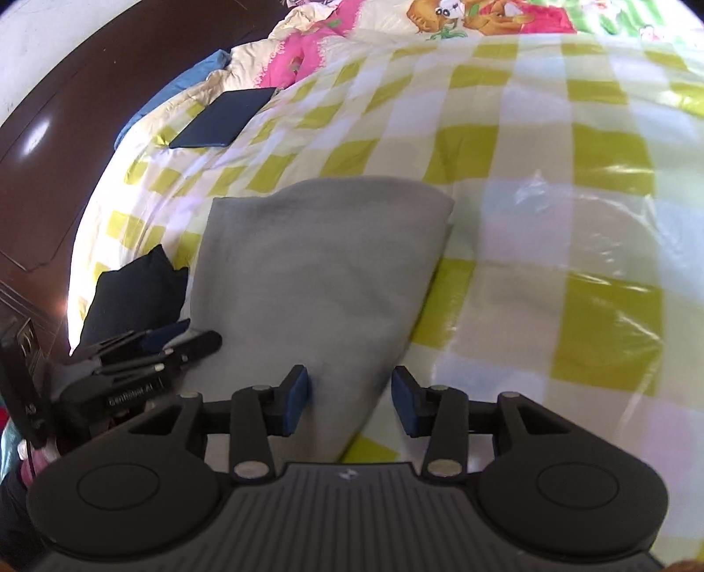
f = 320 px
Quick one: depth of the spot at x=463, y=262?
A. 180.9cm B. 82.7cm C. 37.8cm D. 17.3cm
D. 17.3cm
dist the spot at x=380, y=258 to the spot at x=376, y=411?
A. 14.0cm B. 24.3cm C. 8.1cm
C. 8.1cm
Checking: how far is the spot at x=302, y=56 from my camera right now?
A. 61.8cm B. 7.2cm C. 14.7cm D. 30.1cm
A. 61.8cm
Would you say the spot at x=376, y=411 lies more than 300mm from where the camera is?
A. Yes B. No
B. No
